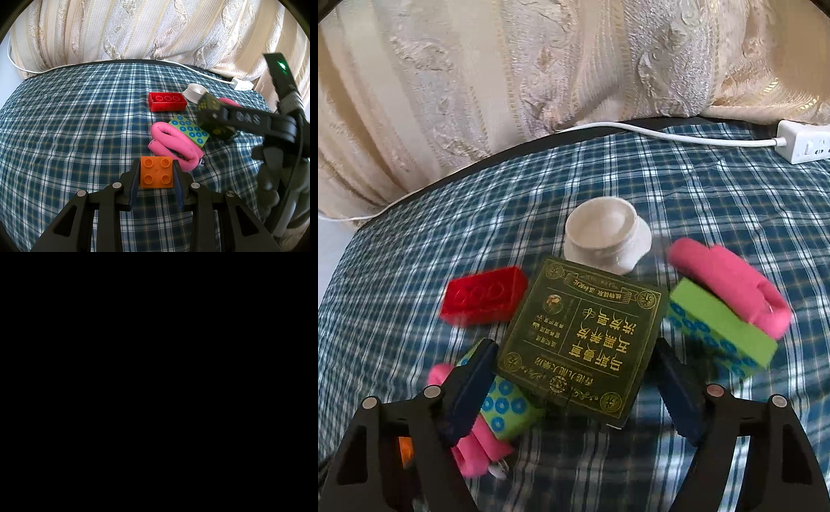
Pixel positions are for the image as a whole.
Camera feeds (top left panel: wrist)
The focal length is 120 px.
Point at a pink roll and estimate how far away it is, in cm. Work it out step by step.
Pixel: (174, 143)
Edge pixels: (150, 131), (198, 162)
Size in pixels = √((198 − 150)² + (162 − 131)²) = 57 px
Actual size ≈ 7.5 cm
Distance from the camera = focal length × actual size ÷ size in pixels = 120 × 7.5 ÷ 57 = 15.8 cm
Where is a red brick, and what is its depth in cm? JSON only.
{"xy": [166, 101], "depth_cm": 20.1}
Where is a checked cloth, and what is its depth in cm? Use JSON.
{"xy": [68, 125], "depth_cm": 15.8}
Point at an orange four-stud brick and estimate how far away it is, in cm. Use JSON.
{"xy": [156, 172], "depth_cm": 10.6}
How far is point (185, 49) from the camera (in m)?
0.334
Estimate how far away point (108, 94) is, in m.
0.222
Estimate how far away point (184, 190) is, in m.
0.070
